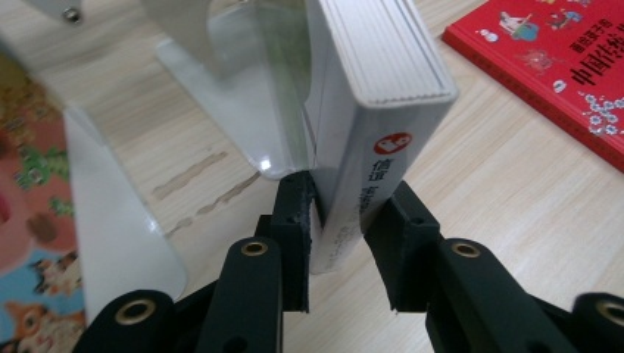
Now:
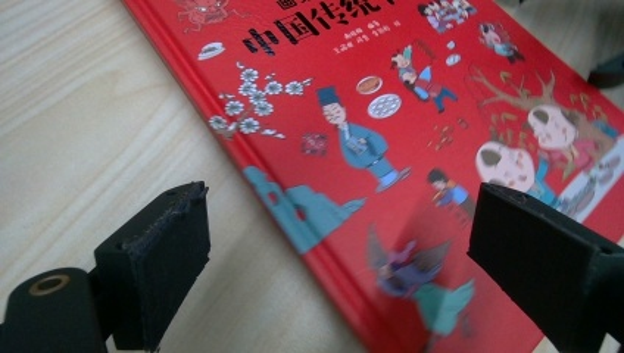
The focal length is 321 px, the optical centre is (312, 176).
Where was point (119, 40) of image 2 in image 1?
[443, 46]
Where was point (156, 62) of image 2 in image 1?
[465, 63]
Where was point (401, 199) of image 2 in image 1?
out of view
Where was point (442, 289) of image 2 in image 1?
out of view
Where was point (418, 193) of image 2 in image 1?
out of view
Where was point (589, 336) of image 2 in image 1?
on the gripper
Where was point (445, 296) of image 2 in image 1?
out of view
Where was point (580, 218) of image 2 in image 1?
out of view
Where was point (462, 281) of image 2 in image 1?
out of view
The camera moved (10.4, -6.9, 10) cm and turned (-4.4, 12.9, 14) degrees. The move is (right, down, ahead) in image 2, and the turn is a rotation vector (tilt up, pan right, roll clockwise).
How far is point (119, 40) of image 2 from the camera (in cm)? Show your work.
Same point in image 1: (443, 46)
Lens distortion: small
Corrected for the turn = (443, 46) rotated by (4.4, -12.9, -14) degrees = (332, 5)
Disparity in x = 332 - 119 = 213 px
Pixels from centre = 332 - 312 = 20 px
Depth = (focal length × move right - pixels from centre × move ahead) / disparity = (321 × 10.4 - 20 × 10) / 213 = (3338.4 - 200) / 213 = 3138.4 / 213 = 14.7 cm
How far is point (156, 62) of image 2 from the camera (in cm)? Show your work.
Same point in image 1: (465, 63)
Lens distortion: small
Corrected for the turn = (465, 63) rotated by (4.4, -12.9, -14) degrees = (355, 19)
Disparity in x = 355 - 156 = 199 px
Pixels from centre = 355 - 312 = 43 px
Depth = (focal length × move right - pixels from centre × move ahead) / disparity = (321 × 10.4 - 43 × 10) / 199 = (3338.4 - 430) / 199 = 2908.4 / 199 = 14.6 cm
